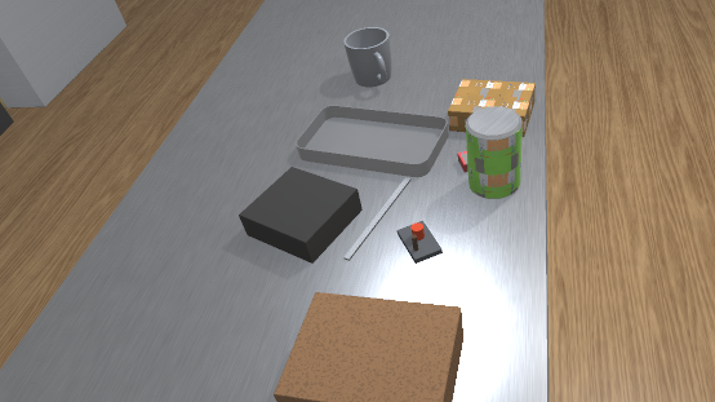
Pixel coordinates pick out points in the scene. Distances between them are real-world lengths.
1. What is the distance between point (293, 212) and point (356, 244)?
~0.098 meters
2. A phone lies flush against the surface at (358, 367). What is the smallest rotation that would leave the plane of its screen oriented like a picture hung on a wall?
~90 deg
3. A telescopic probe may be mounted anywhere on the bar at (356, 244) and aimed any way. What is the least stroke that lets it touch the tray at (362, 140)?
~0.007 meters
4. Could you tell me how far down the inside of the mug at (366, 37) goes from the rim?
~0.077 meters
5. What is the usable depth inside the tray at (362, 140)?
~0.023 meters
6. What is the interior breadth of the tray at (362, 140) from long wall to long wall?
~0.122 meters
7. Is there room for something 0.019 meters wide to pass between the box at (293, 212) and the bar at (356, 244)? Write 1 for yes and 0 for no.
1
